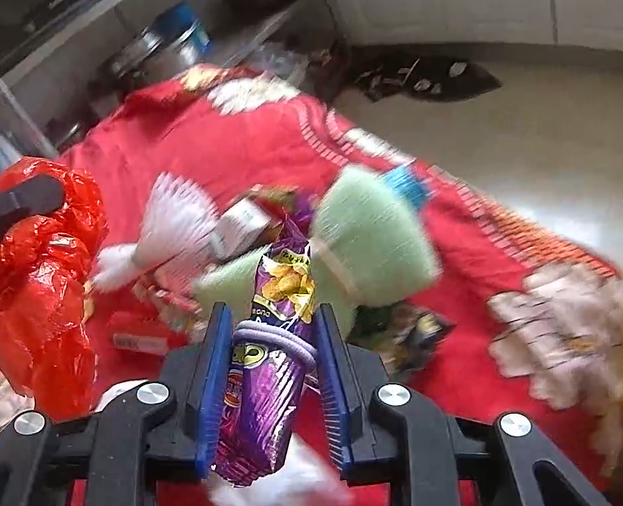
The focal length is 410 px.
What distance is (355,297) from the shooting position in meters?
0.218

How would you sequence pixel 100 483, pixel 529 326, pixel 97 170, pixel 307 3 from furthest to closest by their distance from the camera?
1. pixel 307 3
2. pixel 97 170
3. pixel 529 326
4. pixel 100 483

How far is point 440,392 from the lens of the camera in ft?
0.694

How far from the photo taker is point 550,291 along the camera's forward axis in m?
0.221

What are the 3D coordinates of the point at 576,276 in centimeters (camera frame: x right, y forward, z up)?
(16.9, 22.0, -1.9)

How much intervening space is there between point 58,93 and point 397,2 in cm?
122.3

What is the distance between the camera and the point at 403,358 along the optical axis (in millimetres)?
211

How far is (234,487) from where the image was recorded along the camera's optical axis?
6.23 inches

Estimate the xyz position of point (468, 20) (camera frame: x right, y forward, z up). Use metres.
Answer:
(0.582, 1.201, 0.805)

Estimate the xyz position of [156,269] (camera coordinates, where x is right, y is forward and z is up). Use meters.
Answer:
(-0.128, 0.323, -0.015)

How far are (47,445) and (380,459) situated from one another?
0.063 meters

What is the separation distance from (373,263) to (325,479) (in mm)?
114

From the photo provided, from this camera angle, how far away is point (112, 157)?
0.545 m

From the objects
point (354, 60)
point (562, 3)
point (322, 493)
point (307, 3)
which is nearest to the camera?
point (322, 493)

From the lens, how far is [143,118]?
1.944 feet

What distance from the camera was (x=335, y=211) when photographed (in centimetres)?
22.5

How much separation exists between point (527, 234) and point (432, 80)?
1.279 metres

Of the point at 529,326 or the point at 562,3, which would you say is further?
the point at 562,3

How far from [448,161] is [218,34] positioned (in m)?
0.897

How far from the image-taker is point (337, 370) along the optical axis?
9.4 centimetres

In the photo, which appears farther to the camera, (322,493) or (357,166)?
(357,166)

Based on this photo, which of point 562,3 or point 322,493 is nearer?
point 322,493

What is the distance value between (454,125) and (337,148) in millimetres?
968
